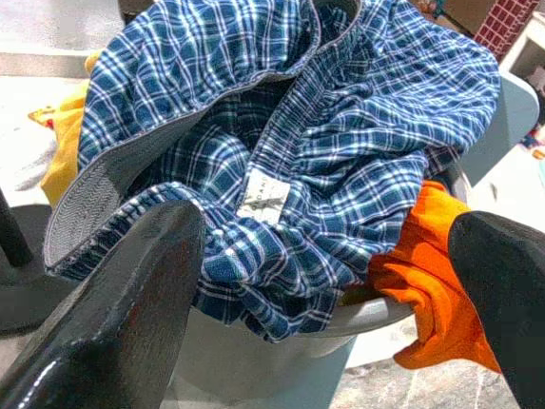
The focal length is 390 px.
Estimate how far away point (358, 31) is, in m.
0.295
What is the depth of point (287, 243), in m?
0.181
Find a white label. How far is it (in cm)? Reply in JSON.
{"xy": [263, 201], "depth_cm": 23.0}
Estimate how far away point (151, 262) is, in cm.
6.9
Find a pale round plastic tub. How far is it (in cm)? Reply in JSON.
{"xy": [370, 308], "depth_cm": 24.6}
